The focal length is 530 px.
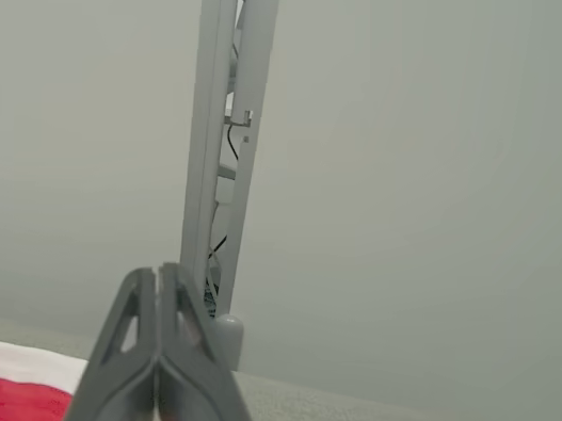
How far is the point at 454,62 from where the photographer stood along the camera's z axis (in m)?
0.58

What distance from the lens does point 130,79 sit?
594mm

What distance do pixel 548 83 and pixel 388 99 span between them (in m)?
0.14

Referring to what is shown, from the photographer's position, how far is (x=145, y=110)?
601mm

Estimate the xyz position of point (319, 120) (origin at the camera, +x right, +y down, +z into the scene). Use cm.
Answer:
(3.9, -9.7, 60.5)

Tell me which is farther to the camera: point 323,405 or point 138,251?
point 138,251

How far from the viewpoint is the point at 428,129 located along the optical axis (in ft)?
1.97

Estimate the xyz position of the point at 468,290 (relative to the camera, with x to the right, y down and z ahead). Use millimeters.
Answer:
(199, 89, 636)

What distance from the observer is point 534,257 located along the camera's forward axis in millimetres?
625

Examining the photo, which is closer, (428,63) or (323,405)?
(323,405)

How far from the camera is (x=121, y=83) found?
0.59m

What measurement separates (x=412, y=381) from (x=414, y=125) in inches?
11.76

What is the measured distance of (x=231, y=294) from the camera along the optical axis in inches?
25.57

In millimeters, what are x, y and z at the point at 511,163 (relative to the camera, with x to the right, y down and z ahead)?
(226, -46, 603)

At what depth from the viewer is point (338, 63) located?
59.3 cm

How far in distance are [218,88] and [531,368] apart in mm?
470

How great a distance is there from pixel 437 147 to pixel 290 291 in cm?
22.3

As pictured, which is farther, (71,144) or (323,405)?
(71,144)

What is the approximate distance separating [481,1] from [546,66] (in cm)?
8.8

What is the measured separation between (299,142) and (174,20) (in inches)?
7.65

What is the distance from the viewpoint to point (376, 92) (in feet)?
1.95
